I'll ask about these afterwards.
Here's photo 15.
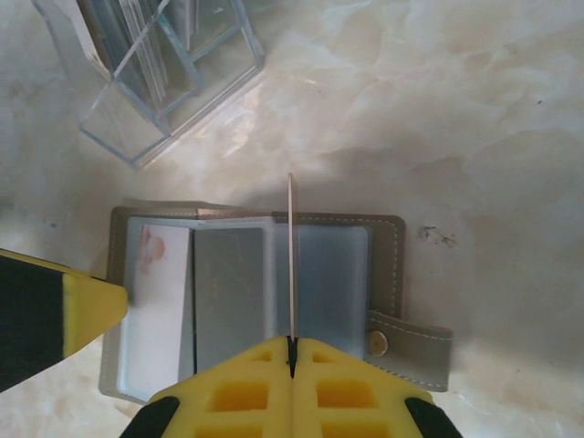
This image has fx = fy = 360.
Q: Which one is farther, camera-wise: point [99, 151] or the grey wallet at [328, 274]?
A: point [99, 151]
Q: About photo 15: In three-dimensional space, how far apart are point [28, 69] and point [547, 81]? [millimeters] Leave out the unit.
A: 312
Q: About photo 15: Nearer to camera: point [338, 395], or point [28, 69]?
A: point [338, 395]
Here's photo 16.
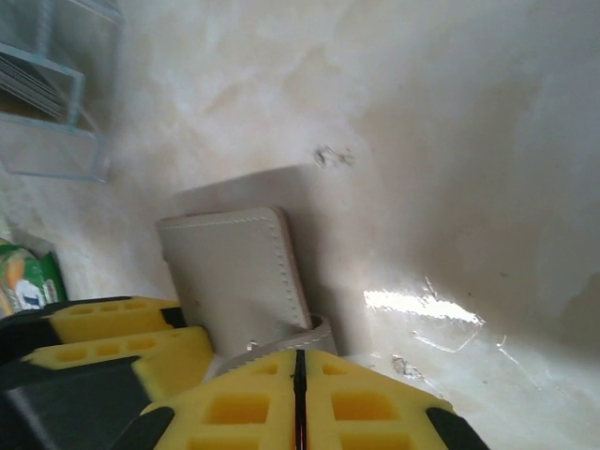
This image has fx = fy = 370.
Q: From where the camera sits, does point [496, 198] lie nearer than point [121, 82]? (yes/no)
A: yes
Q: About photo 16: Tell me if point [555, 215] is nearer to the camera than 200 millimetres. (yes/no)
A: yes
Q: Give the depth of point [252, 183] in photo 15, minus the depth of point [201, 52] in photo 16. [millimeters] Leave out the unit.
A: 39
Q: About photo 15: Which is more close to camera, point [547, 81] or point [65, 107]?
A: point [547, 81]
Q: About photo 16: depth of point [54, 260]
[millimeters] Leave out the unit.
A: 320
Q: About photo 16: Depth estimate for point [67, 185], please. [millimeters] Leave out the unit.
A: 254
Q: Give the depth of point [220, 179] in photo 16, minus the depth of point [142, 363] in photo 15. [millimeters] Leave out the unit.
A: -34
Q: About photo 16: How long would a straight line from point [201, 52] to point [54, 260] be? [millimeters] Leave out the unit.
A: 274
